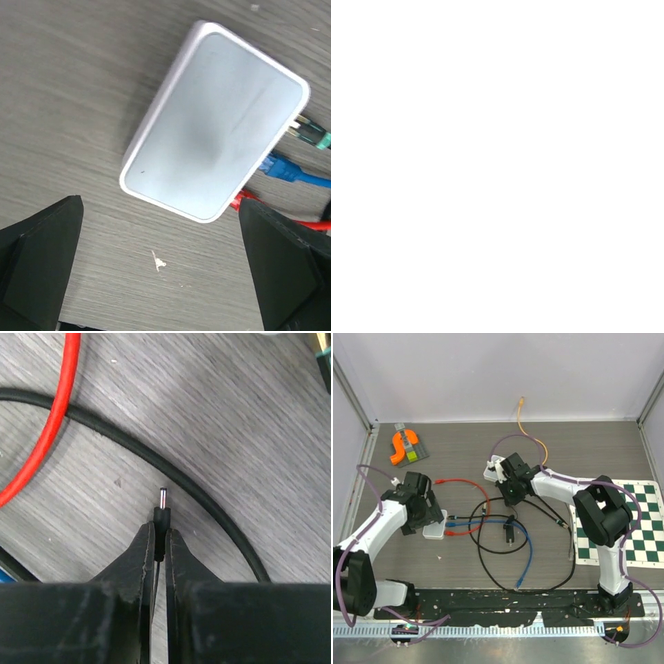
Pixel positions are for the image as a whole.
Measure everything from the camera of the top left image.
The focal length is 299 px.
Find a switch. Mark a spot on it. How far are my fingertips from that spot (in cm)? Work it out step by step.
Where the fingertips would meet: pixel (159, 202), depth ≈ 14.9 cm
Switch: pixel (214, 124), depth ≈ 16.1 cm
Ahead = object depth - fingertip depth = 16.1 - 14.9 = 1.2 cm
Right of the fingertips ≈ 3.0 cm
Down from the fingertips ≈ -4.1 cm
Distance = sqrt(ahead^2 + right^2 + down^2) = sqrt(1.2^2 + 3.0^2 + (-4.1)^2) = 5.2 cm
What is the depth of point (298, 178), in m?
0.194
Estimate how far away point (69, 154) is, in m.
0.189
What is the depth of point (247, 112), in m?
0.158
